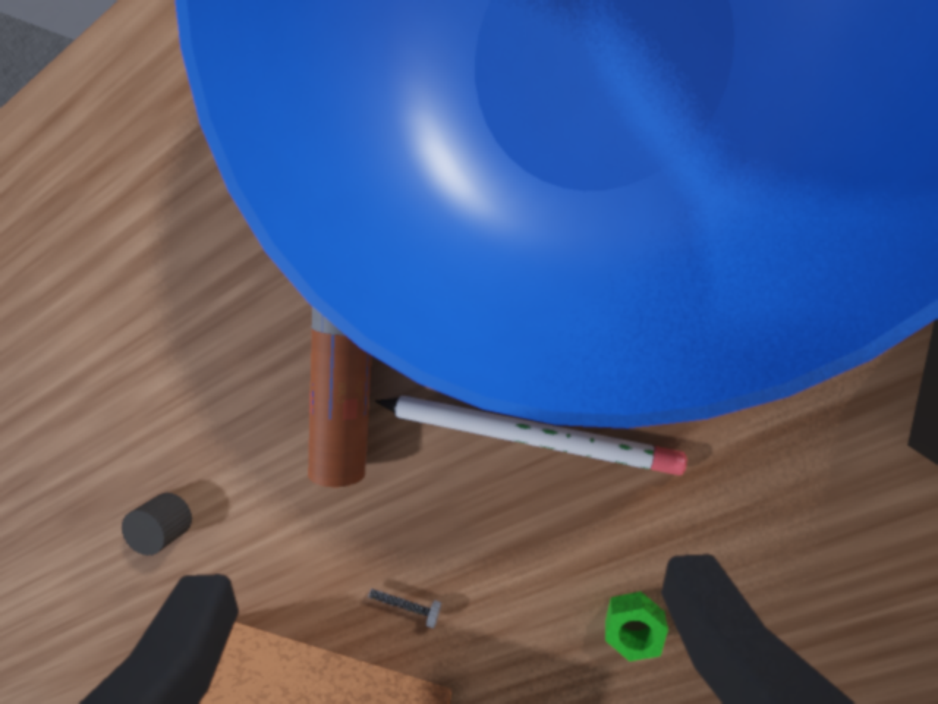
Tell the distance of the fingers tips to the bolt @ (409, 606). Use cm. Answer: About 12.3 cm from the bolt @ (409, 606).
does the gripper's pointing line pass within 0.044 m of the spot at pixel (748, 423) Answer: no
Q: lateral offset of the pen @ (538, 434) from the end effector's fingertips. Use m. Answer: Estimate: 0.031 m right.
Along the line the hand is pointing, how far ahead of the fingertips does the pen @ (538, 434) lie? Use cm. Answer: That'd be 7.9 cm.
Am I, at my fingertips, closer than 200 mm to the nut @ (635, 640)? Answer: yes
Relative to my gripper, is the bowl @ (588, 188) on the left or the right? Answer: Right, judging by the image.
